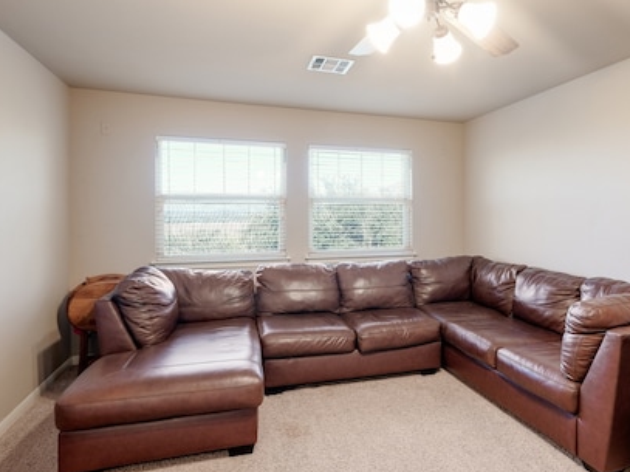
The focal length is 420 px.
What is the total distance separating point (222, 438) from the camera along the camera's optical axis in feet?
8.26

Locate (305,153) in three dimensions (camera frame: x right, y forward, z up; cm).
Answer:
(-6, 474, 92)

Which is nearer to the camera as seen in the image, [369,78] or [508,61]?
[508,61]

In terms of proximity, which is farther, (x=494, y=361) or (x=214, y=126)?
(x=214, y=126)

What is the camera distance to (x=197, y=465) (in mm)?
2498

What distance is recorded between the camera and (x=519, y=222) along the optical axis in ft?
13.4

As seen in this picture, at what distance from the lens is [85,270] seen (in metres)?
4.44

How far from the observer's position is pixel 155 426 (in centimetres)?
246

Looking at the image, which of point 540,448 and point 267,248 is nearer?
point 540,448

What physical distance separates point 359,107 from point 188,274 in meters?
2.41

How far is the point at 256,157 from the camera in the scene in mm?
4695

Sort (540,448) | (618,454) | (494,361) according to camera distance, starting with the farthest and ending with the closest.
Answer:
(494,361) > (540,448) > (618,454)

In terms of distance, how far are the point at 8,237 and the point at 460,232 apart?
14.2 feet

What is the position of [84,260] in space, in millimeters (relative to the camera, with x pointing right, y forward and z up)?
(-2098, 4426, -215)

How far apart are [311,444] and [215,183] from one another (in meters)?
2.89

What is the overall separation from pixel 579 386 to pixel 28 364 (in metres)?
3.70

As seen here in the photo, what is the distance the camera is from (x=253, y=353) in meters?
2.87

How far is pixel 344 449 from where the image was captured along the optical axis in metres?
2.51

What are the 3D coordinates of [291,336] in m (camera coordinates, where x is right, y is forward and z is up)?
(-0.15, 3.38, -0.77)

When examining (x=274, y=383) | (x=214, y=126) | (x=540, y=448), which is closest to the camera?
(x=540, y=448)

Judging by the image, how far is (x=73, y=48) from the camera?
3265mm

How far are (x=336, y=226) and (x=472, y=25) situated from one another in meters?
3.41

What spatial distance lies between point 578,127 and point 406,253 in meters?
2.40
